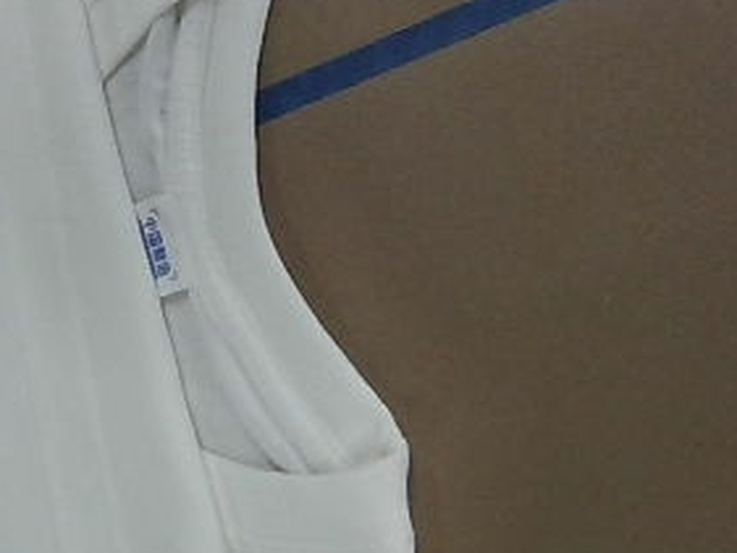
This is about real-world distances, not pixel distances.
Query: Give me the direct distance from point (9, 163) to point (727, 480).
Result: 23.1 centimeters.
Query: By how much does the camera's distance to point (9, 163) exceed its distance to point (578, 391)?
Result: 5.1 centimeters.
Query: Along the viewing direction, how far away is point (693, 226)?
Result: 32.0 centimeters.
Query: Is it more than 50 centimeters from the camera to point (103, 142)?
Result: No.
Query: closest to cam between point (727, 480) and point (53, 412)?
Result: Point (727, 480).
Query: At what distance from the camera does point (192, 271) appear?
Result: 35.9 centimeters.
